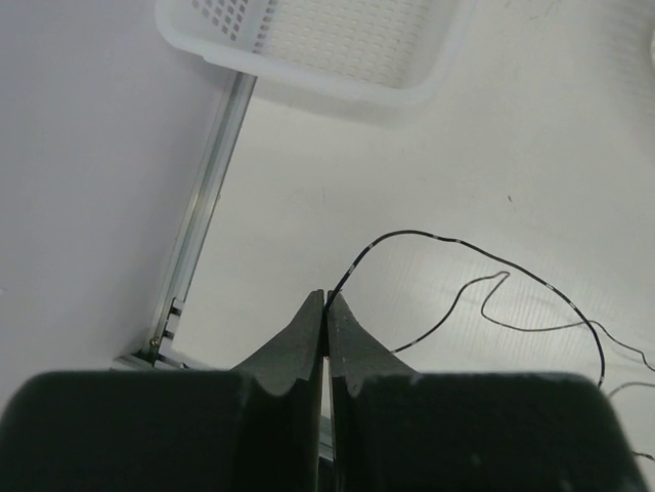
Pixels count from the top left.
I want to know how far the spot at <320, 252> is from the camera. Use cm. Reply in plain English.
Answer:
42.8 cm from the camera.
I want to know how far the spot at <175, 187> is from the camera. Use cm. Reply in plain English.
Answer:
47.4 cm from the camera.
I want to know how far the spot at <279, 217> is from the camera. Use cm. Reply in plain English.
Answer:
43.8 cm from the camera.
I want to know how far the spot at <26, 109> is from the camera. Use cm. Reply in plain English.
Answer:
28.6 cm from the camera.
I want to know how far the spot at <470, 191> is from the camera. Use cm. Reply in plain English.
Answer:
39.8 cm from the camera.
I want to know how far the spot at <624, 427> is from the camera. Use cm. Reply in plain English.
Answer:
36.6 cm from the camera.
